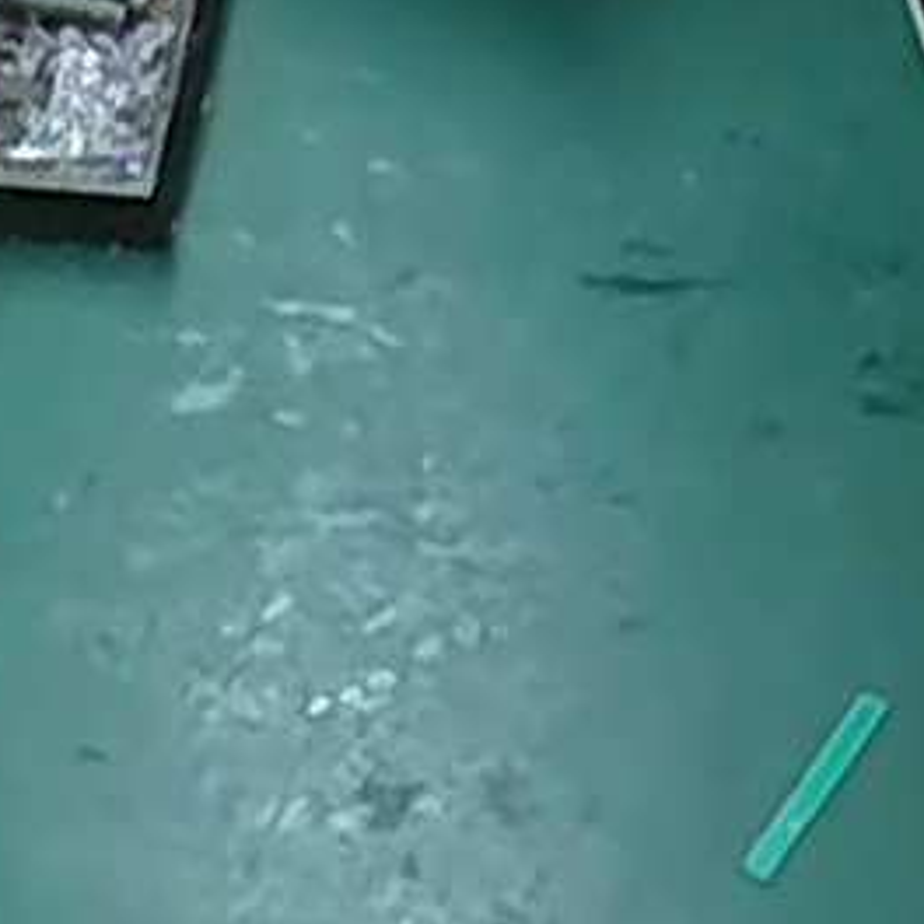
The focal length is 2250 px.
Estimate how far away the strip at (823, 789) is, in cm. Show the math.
Edge pixels: (880, 696), (751, 880)
Real size ≈ 3.5 cm
Size in pixels = √((880 - 751)² + (880 - 696)²) = 225 px
Distance = focal length · real size / size in pixels = 2250 · 3.5 / 225 = 35.0 cm
